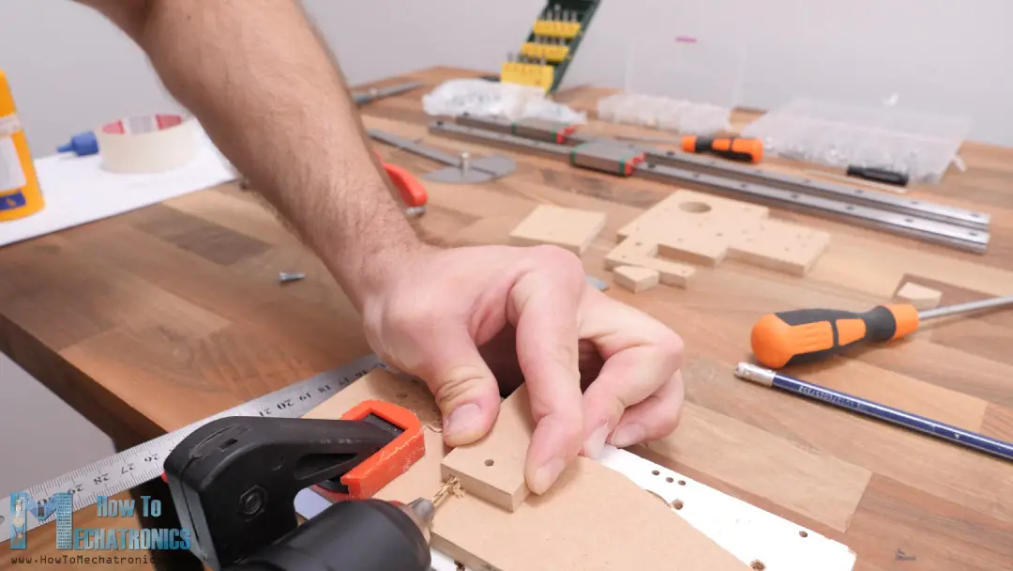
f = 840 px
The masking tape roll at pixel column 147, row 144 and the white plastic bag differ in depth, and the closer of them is the masking tape roll.
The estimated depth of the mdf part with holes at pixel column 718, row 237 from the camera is 25.2 in.
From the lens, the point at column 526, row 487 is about 16.1 in away.
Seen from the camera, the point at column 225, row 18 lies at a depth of 22.5 in.
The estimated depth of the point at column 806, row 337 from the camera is 19.9 in.
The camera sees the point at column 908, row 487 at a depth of 17.3 in.
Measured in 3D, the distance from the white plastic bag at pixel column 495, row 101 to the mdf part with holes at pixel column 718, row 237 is 16.0 in.
